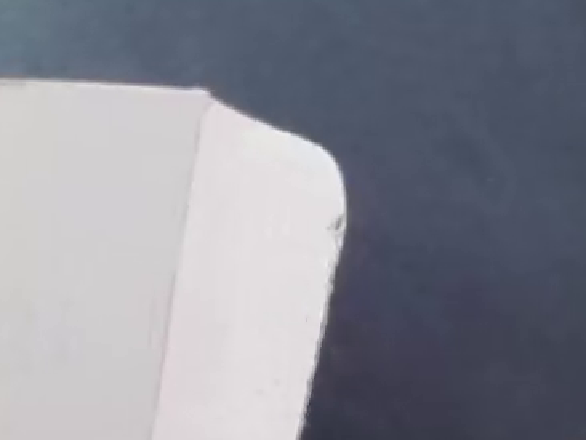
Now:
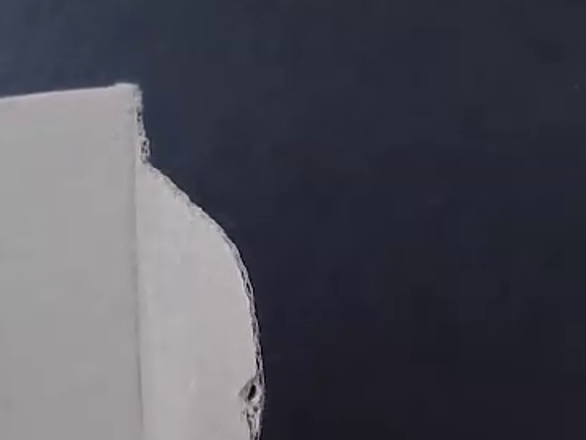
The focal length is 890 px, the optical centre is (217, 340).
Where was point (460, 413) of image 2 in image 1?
[371, 434]
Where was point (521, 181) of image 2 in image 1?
[437, 263]
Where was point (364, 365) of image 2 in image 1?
hidden
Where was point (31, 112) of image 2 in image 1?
[123, 102]
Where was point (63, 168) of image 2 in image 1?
[141, 146]
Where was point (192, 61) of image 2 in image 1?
hidden
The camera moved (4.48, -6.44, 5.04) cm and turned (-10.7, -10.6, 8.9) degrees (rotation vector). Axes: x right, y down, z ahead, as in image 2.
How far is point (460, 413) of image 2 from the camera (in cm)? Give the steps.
In image 1: (371, 434)
Lens distortion: too large to triangulate
Estimated depth: about 27.6 cm
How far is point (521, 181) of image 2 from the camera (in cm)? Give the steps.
In image 1: (437, 263)
Lens distortion: too large to triangulate
Estimated depth: about 28.5 cm
